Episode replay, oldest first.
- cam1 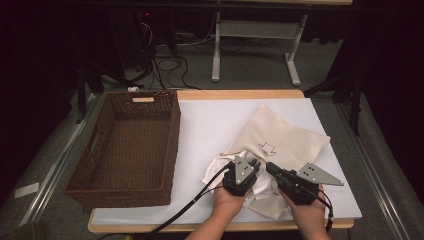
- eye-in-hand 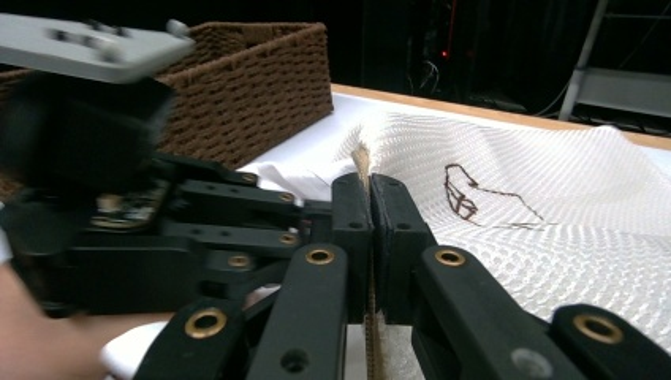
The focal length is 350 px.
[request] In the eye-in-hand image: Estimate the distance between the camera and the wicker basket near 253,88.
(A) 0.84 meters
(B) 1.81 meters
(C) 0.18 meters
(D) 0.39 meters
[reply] D
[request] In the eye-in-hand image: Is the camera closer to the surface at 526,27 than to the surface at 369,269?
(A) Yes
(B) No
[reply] B
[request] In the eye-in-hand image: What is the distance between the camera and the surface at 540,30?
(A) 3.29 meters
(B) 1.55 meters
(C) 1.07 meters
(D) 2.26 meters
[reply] B
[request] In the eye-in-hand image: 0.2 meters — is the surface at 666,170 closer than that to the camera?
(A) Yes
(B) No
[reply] B
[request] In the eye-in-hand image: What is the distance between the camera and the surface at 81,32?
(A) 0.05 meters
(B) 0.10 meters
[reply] B
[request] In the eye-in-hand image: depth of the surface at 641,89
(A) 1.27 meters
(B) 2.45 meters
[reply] A
